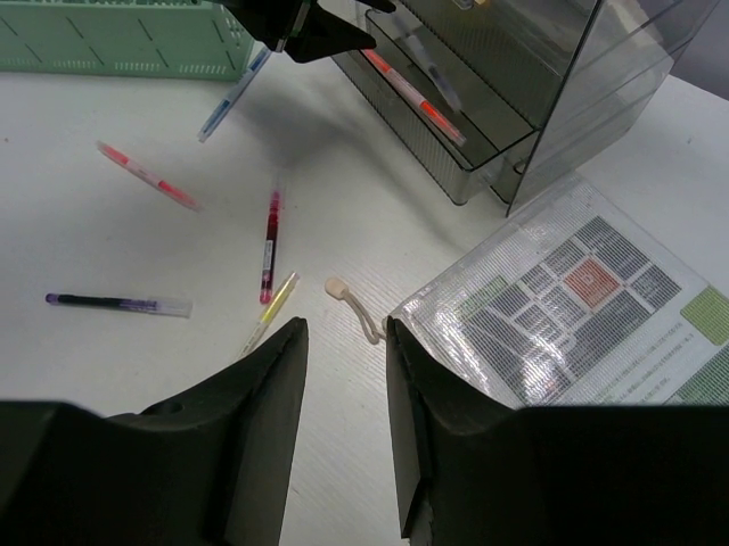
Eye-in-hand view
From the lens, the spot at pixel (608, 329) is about 364 mm away.
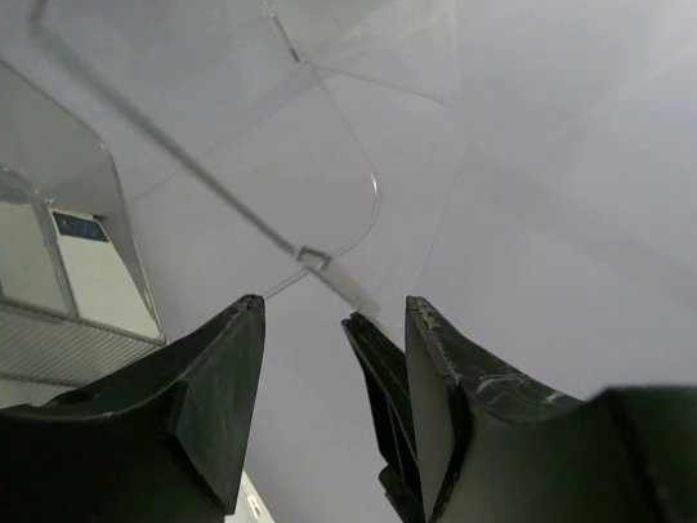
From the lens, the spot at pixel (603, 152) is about 681 mm away.
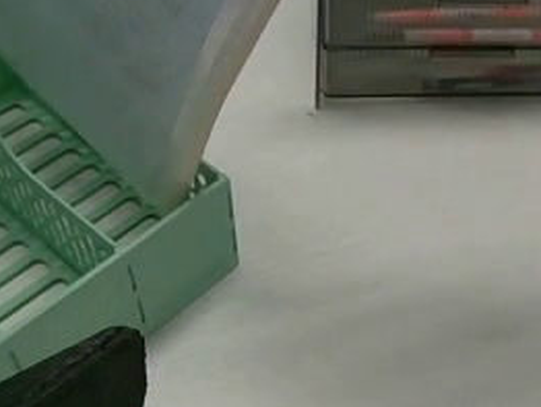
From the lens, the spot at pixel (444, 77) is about 673 mm away.
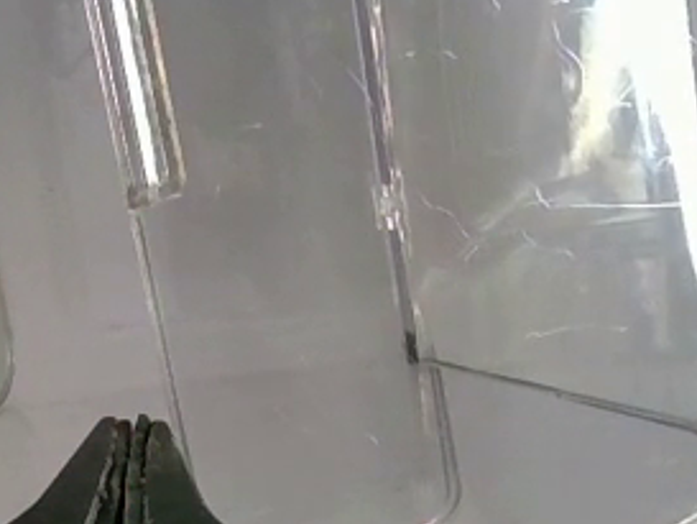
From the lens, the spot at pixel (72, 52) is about 361 mm away.
